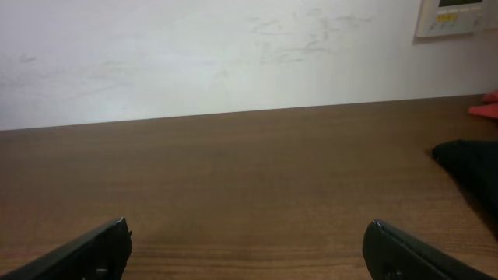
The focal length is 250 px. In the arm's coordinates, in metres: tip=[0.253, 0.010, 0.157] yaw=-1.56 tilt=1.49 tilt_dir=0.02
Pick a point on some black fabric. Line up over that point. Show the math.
Black fabric: pixel (468, 158)
Going straight down, the gripper lands: below the picture
Error right in the picture: about 0.294 m
Error up in the picture: about 0.226 m
Picture right, in the arm's axes = (cos(yaw), sin(yaw)) = (cos(-1.56), sin(-1.56)) = (0.011, -1.000)
Picture up, in the arm's axes = (-sin(yaw), cos(yaw)) = (1.000, 0.011)
Move = error right * picture right + error up * picture up = 0.294 * (0.011, -1.000) + 0.226 * (1.000, 0.011) = (0.229, -0.292) m
Target = tip + move = (0.253, 0.010) + (0.229, -0.292) = (0.482, -0.282) m
Distance to move = sqrt(0.229^2 + (-0.292)^2) = 0.371 m
Lined up already (within 0.02 m)? 0.371 >= 0.02, so no
